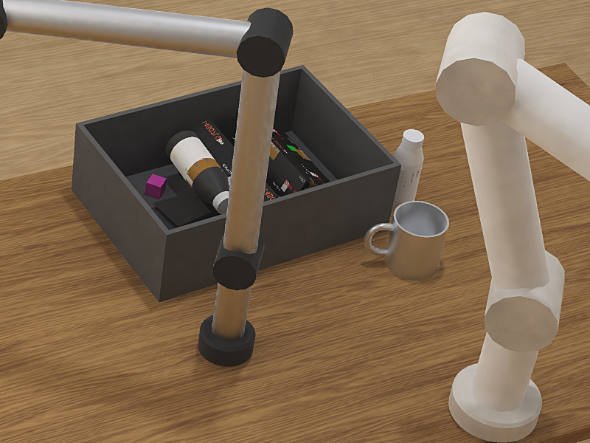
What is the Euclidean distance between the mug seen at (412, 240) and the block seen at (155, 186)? 38 centimeters
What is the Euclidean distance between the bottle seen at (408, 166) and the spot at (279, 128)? 21 centimeters
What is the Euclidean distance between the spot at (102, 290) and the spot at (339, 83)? 179 centimeters
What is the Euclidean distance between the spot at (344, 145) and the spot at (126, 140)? 32 centimeters
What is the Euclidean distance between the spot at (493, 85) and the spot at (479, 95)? 2 centimeters
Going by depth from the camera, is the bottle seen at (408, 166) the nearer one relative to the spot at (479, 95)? no
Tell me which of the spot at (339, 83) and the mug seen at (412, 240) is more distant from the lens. the spot at (339, 83)
